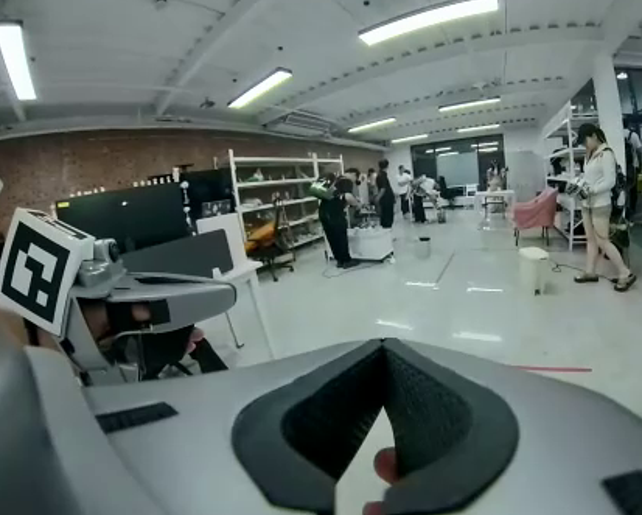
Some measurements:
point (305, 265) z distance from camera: 13 ft
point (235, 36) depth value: 6 ft
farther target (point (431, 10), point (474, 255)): point (474, 255)
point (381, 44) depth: 7 ft
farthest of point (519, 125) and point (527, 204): point (519, 125)
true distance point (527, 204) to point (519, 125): 9 ft
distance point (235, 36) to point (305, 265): 11 ft
